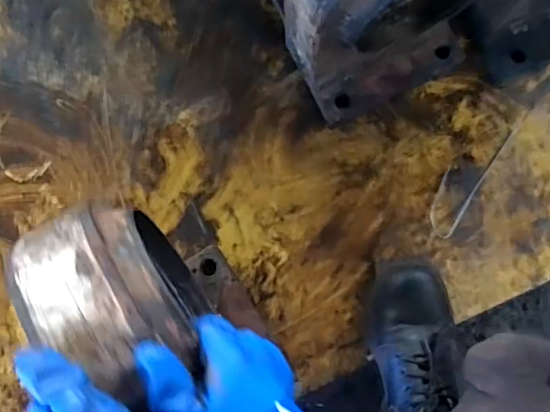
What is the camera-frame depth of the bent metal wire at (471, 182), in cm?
70.9
